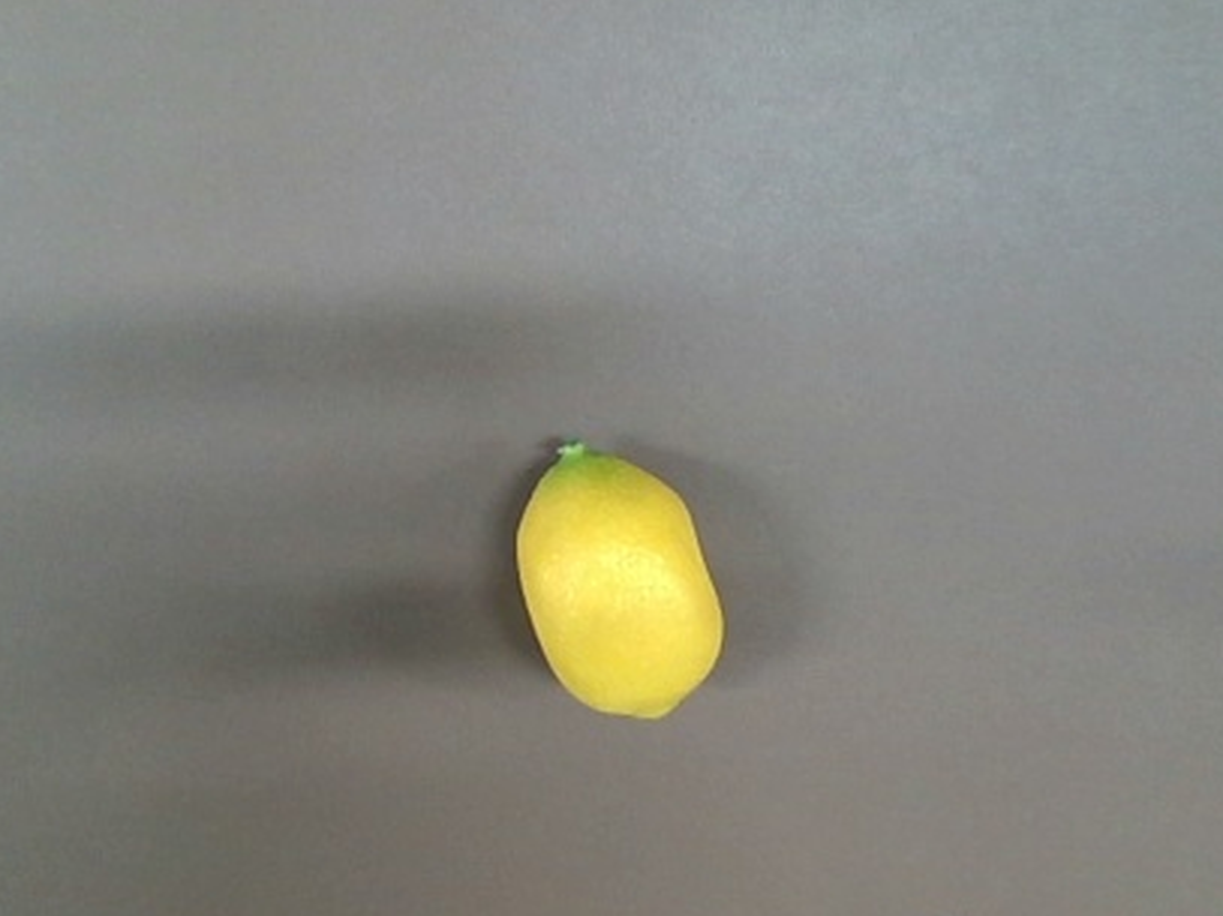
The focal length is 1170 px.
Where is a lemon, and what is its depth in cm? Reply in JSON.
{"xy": [617, 587], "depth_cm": 35.4}
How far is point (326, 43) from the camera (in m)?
0.36
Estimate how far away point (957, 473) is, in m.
0.40
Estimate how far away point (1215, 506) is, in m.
0.40
